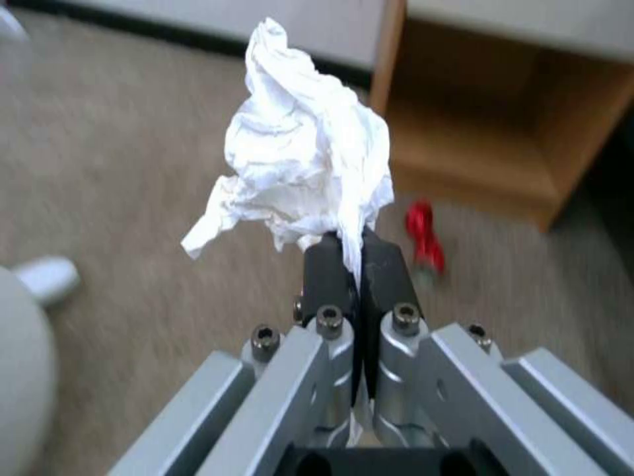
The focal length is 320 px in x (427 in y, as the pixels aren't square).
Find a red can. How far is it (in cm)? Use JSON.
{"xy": [423, 234], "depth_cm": 58.5}
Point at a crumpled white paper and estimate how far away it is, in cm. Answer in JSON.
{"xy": [305, 145], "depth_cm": 12.3}
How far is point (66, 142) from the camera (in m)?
0.676
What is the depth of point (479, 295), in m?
0.584
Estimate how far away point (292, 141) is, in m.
0.124
